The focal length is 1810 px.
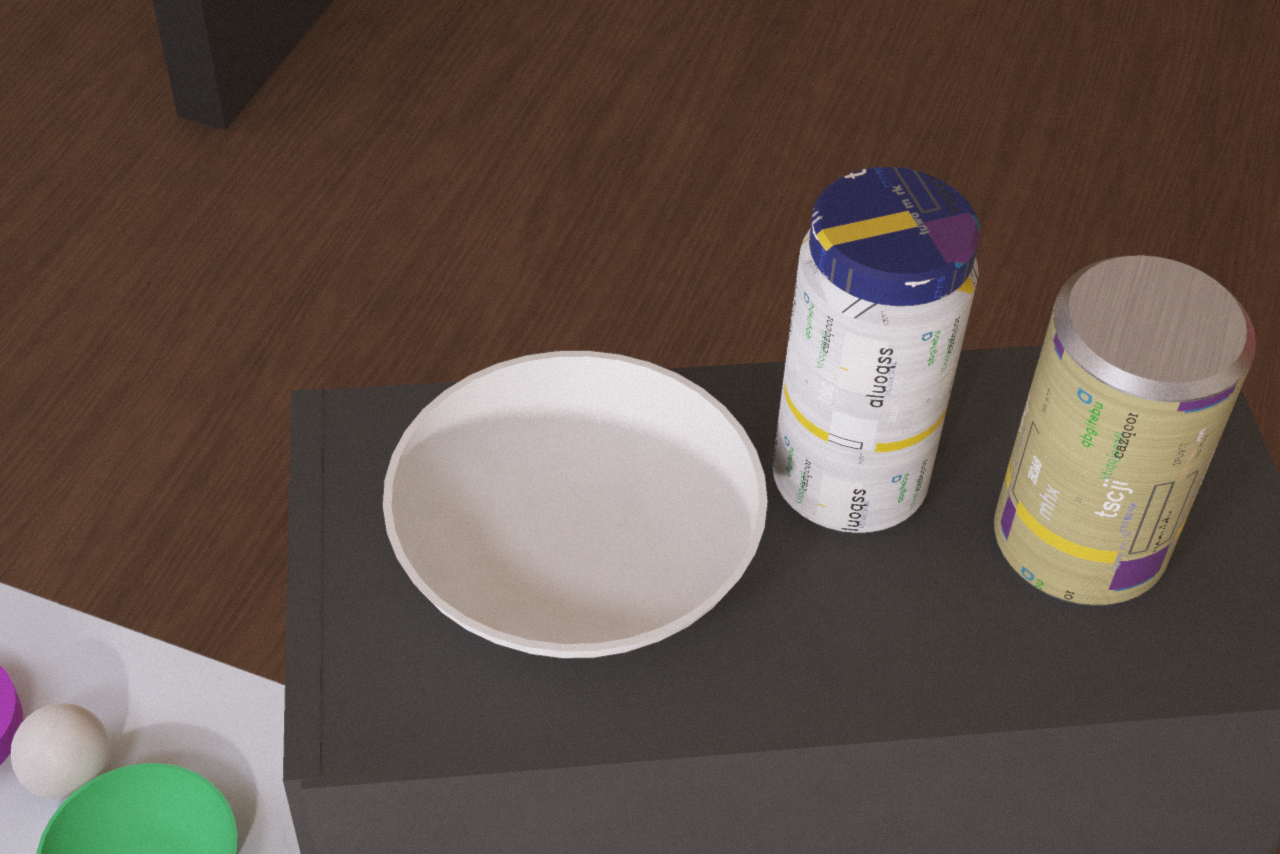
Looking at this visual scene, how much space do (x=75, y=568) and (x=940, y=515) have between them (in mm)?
1731

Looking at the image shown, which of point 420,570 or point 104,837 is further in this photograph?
point 104,837

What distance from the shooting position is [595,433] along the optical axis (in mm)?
702

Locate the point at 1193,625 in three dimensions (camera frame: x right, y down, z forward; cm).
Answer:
(20.3, 7.3, 66.4)

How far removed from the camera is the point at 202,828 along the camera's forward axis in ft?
4.130

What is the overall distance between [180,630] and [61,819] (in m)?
0.939

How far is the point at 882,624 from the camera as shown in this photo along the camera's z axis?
2.169 ft

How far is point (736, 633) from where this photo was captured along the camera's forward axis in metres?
0.657

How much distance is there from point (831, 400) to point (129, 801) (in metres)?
0.810

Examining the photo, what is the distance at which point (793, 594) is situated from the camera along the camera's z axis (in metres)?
0.669

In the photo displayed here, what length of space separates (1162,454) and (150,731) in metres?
0.920

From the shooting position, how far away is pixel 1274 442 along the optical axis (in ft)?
7.891

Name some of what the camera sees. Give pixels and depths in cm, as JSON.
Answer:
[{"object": "bowl", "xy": [575, 503], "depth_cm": 68.9}, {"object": "ball", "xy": [59, 750], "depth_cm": 123.9}]

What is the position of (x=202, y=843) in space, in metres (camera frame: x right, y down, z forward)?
(-0.303, 0.289, 1.255)

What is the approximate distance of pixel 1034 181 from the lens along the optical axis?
8.963 ft

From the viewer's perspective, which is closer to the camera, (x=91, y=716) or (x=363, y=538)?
(x=363, y=538)

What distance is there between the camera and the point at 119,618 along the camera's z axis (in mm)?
2174

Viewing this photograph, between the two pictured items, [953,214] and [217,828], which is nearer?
[953,214]
